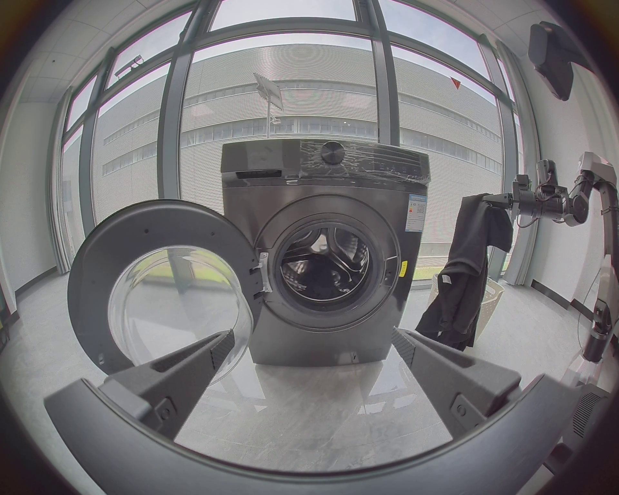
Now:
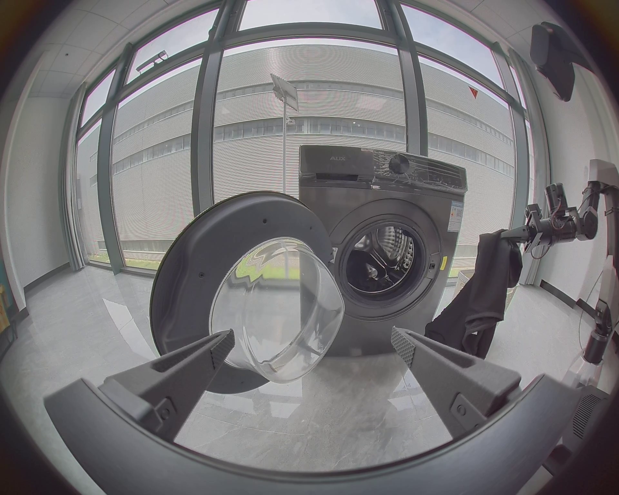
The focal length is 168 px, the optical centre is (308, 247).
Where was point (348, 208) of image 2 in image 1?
[274, 208]
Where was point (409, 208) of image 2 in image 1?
[351, 204]
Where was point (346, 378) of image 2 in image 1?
[297, 390]
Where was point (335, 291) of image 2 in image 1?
[242, 303]
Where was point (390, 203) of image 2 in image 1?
[326, 199]
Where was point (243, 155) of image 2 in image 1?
[207, 156]
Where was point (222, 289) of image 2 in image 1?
[115, 296]
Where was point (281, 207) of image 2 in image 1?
[166, 215]
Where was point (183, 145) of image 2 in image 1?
[151, 149]
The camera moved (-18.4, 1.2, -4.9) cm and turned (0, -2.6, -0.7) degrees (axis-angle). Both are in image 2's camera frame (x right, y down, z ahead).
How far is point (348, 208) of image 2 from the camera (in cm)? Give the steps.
Same point in image 1: (274, 208)
Lens distortion: small
With the camera's turn undone = (274, 208) rotated by (0, 2.6, 0.7) degrees = (282, 208)
Parallax in x = 282 - 348 = -66 px
Pixels from centre = 282 - 308 = -26 px
Depth = (focal length × move right - pixels from centre × move ahead) / parallax = (168 × (-18.4) - (-26) × (-4.9)) / (-66) = (-3091.2 - 127.4) / (-66) = -3218.6 / (-66) = 48.8 cm
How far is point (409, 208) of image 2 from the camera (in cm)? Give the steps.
Same point in image 1: (351, 204)
Lens distortion: too large to triangulate
Depth ≈ 47.5 cm
